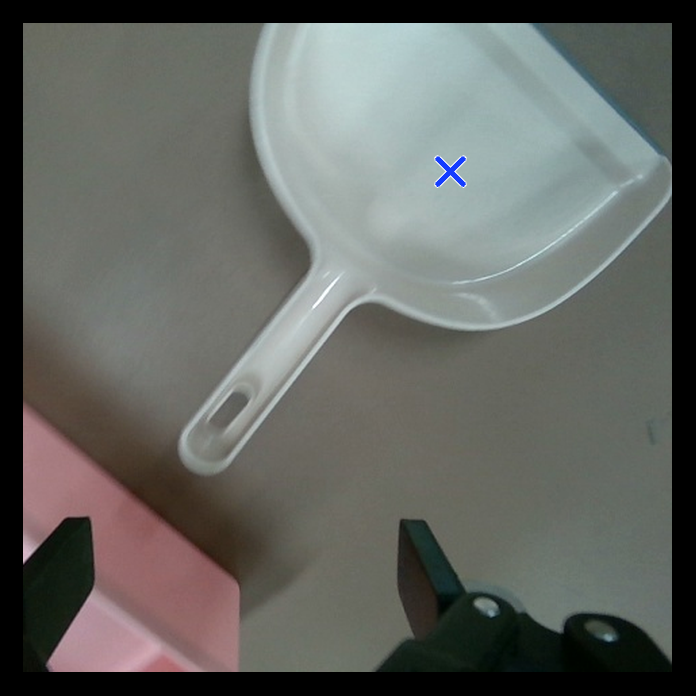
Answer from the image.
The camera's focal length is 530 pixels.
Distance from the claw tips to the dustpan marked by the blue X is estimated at 0.25 m.
